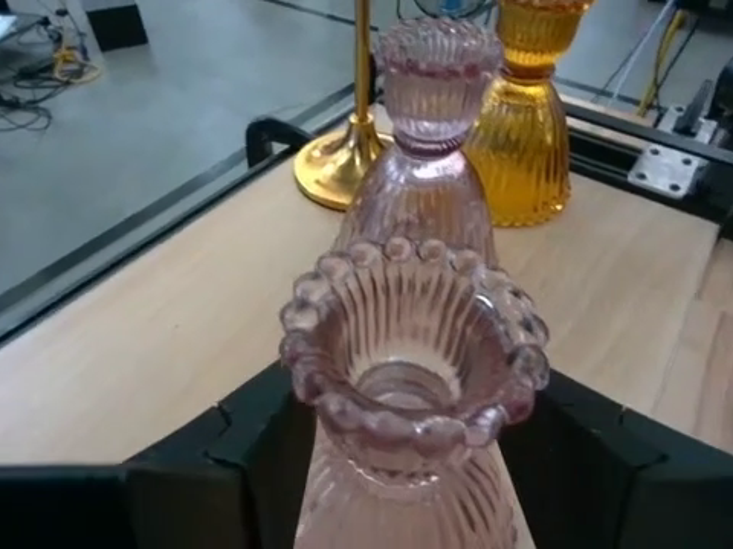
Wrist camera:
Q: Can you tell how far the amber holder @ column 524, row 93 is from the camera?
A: 19.7 cm.
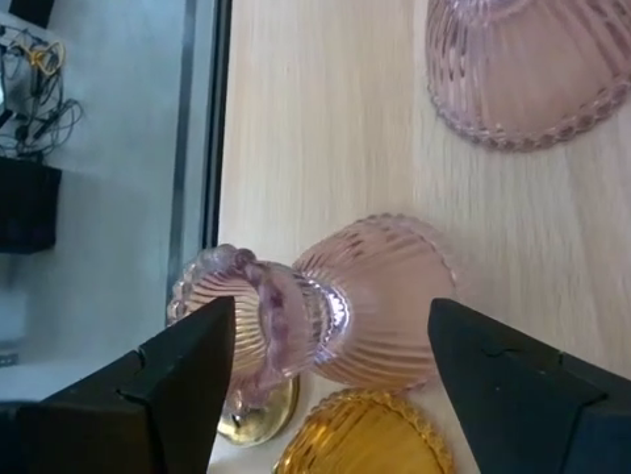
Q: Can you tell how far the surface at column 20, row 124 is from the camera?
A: 277.6 cm.
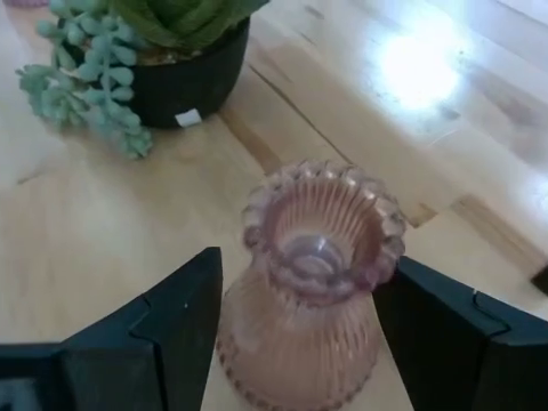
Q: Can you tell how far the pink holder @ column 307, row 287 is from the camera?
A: 8.4 cm.
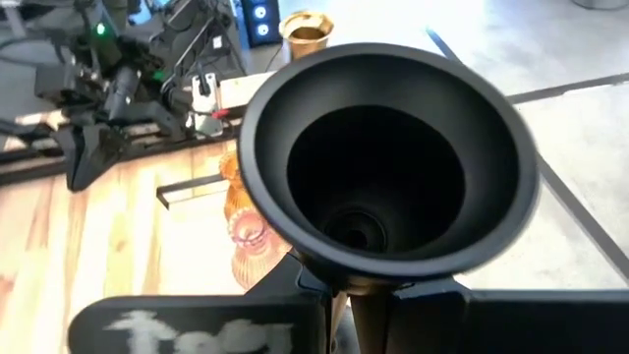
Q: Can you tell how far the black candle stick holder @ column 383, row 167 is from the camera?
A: 9.7 cm.
